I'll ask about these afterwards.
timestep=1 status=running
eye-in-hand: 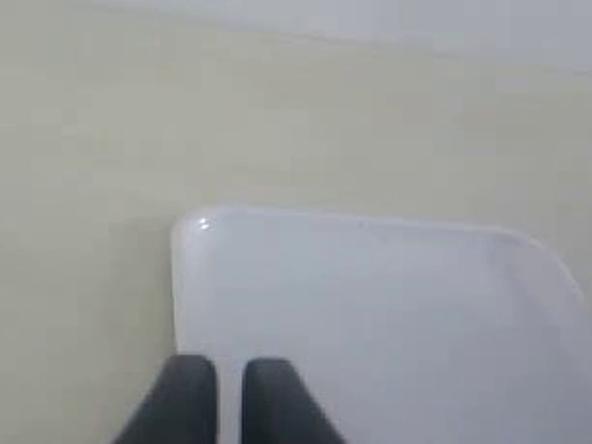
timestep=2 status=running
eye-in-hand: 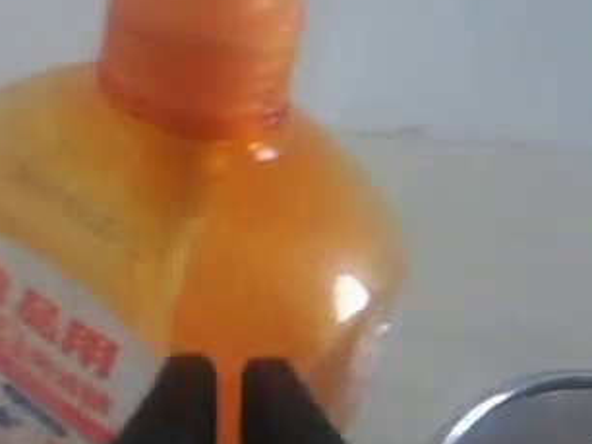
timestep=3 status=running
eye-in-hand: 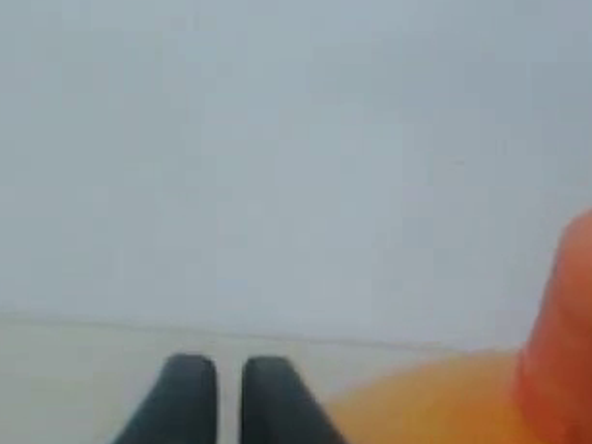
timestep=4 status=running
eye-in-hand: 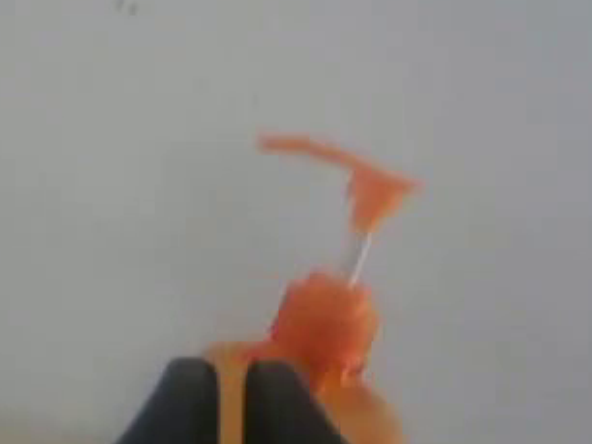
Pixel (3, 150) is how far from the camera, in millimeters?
627mm
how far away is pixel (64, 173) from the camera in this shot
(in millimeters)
642mm
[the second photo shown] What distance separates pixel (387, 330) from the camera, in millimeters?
479mm
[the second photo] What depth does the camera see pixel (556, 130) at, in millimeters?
656mm
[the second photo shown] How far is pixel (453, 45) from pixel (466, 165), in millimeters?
84mm
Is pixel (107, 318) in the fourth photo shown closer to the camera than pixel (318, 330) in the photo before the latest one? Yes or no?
No
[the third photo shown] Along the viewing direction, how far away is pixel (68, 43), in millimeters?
445mm
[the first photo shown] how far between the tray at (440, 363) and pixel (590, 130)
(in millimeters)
286mm
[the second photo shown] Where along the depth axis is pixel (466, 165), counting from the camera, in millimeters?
636mm
